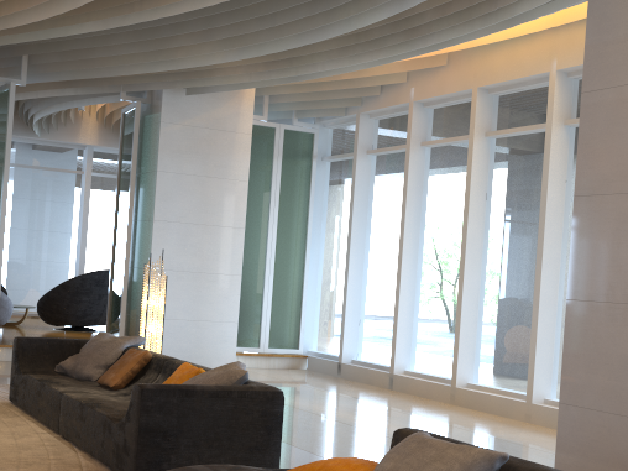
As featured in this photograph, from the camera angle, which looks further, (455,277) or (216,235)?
(216,235)

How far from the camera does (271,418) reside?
21.5 feet

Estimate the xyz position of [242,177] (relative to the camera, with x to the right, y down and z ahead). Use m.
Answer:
(-0.93, -0.76, 14.61)

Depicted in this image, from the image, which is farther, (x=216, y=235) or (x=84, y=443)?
(x=216, y=235)

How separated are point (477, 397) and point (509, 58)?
3593 mm

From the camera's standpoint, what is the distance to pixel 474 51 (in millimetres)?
12164

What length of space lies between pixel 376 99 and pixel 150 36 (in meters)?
3.27

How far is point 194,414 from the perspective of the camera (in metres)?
6.36

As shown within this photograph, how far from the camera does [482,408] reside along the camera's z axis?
11407 millimetres

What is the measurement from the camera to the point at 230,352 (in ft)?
47.6

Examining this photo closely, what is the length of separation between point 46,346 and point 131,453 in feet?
11.5

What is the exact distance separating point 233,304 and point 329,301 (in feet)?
5.01

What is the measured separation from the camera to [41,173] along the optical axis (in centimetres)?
2112

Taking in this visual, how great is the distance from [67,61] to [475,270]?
221 inches

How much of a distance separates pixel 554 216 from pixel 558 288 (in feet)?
2.35

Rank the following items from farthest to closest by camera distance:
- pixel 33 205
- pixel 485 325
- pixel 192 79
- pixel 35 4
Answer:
pixel 33 205
pixel 192 79
pixel 485 325
pixel 35 4

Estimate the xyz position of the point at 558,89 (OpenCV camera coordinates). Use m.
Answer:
(2.42, -1.44, 10.80)

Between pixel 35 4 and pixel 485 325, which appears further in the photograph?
pixel 485 325

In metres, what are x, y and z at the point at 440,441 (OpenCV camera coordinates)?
(0.52, 0.84, 4.41)

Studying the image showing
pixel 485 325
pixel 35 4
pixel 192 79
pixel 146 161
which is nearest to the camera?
pixel 35 4

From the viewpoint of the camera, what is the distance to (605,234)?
627 centimetres

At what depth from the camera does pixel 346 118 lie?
49.3 feet

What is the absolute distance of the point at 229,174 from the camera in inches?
572
